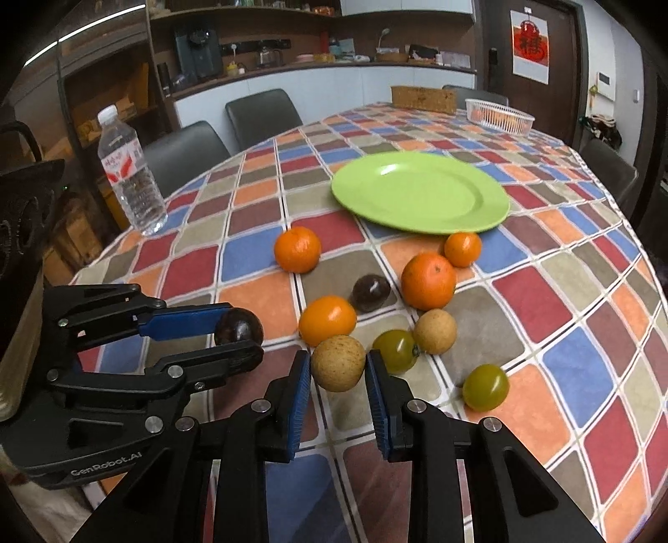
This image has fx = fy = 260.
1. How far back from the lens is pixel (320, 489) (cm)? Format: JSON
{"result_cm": 11}
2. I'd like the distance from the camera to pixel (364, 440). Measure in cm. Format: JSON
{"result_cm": 13}
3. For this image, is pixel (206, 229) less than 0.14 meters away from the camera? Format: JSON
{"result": false}
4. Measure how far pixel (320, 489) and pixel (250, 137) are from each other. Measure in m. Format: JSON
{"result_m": 1.18}
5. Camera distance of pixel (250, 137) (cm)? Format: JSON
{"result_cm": 93}
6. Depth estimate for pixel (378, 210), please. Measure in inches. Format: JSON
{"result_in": 10}
